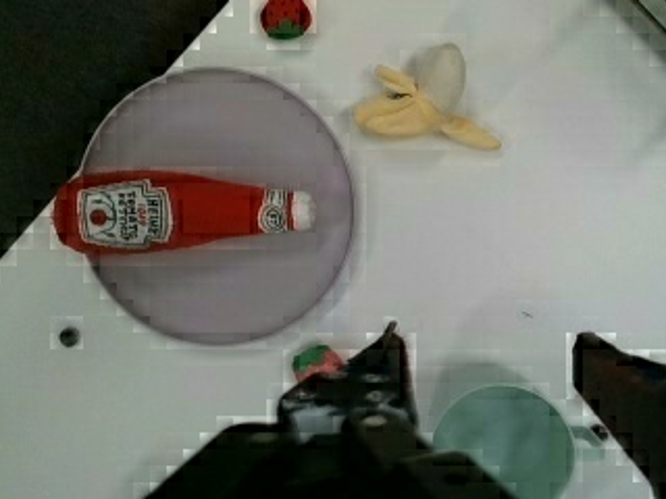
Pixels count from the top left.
Operator: Next, the distance between the spot at column 325, row 111 and the spot at column 621, row 319. Give it in centimetres. Answer in JSON.
Robot: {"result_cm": 33.9}
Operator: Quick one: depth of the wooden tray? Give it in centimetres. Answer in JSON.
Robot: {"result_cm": null}
Operator: Depth of the spot at column 523, row 283 from the viewer? Give it in centimetres. Answer in JSON.
Robot: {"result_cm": 59.7}
Operator: Find a peeled banana and give the pixel. Answer in JSON.
Robot: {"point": [427, 102]}
Operator: I want to know how far the spot at column 130, row 117 is from the white table at column 560, row 240. Give it in centimetres. Answer in JSON.
Robot: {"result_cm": 41.3}
Operator: Point to the grey plate. Answer in JSON.
Robot: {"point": [219, 290]}
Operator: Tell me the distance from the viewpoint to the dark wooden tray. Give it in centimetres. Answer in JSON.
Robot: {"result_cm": null}
